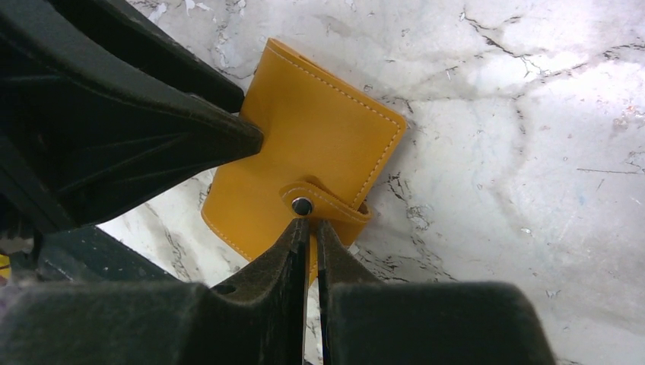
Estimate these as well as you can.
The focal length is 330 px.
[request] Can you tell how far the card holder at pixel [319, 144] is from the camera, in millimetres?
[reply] Roughly 145 mm.
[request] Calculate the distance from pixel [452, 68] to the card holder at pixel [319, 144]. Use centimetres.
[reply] Roughly 6.3 cm.
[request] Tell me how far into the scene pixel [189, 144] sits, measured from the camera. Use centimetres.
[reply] Roughly 13.0 cm.
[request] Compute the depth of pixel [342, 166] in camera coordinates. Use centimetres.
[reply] Roughly 14.3 cm.
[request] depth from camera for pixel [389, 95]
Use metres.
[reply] Roughly 0.144 m.
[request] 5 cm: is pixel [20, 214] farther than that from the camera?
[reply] Yes.
